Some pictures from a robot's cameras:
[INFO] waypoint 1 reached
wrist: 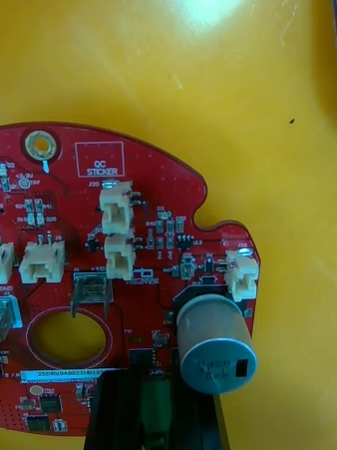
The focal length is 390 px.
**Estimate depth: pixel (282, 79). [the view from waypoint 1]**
0.088 m.

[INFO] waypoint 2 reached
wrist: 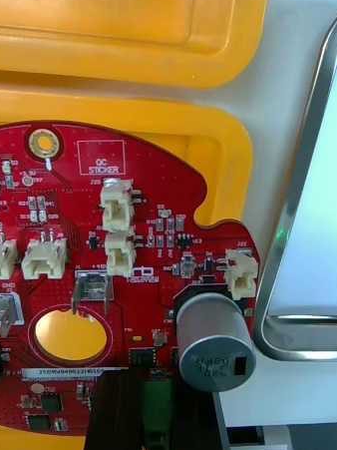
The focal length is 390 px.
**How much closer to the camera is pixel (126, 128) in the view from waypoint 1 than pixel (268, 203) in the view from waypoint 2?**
0.195 m.

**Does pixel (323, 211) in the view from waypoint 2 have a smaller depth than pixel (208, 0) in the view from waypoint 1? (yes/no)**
No.

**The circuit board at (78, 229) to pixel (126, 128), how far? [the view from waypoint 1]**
0.026 m.

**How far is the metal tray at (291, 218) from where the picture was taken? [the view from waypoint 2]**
0.268 m.

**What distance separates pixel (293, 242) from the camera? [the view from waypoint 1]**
0.101 m.

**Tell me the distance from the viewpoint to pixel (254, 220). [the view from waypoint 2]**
0.290 m.

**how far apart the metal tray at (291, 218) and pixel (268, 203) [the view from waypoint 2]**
0.024 m.

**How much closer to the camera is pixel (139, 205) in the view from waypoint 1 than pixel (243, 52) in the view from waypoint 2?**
0.092 m.

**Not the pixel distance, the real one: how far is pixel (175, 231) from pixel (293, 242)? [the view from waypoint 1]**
0.035 m.

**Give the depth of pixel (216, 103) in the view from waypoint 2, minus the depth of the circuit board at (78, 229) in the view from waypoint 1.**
0.167 m.

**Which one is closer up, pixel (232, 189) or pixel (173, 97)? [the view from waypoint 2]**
Pixel (232, 189).

